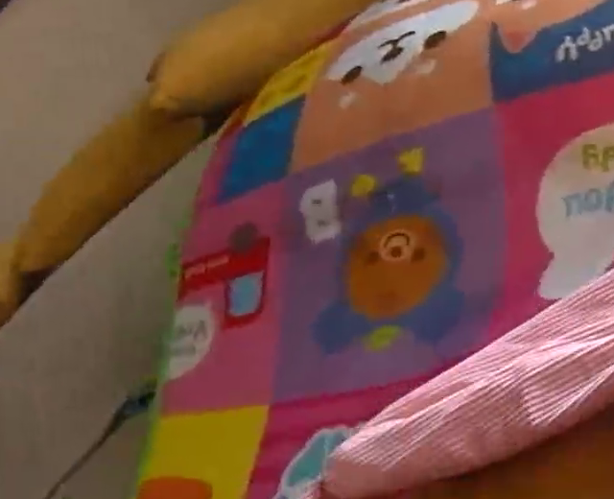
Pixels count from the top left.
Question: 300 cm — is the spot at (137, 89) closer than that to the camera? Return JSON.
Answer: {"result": true}

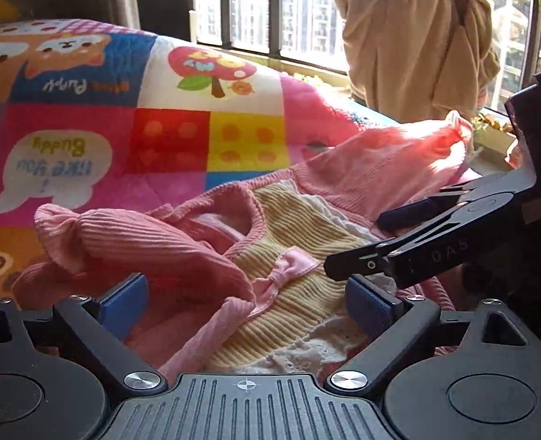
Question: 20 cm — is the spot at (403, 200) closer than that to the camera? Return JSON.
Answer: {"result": false}

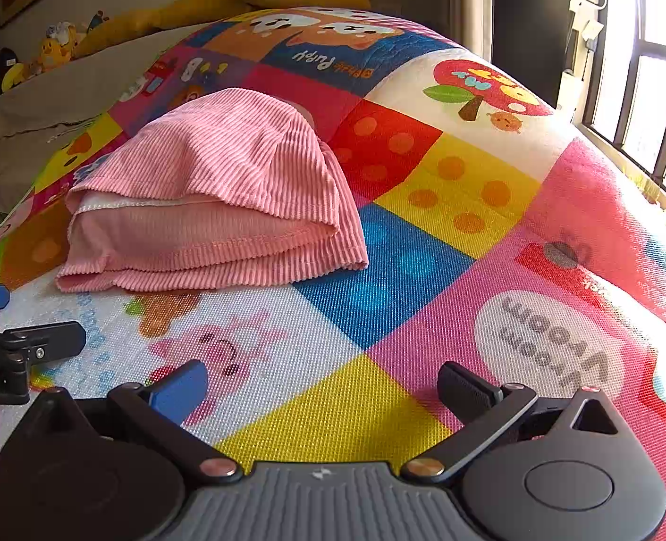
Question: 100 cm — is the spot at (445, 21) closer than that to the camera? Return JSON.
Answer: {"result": true}

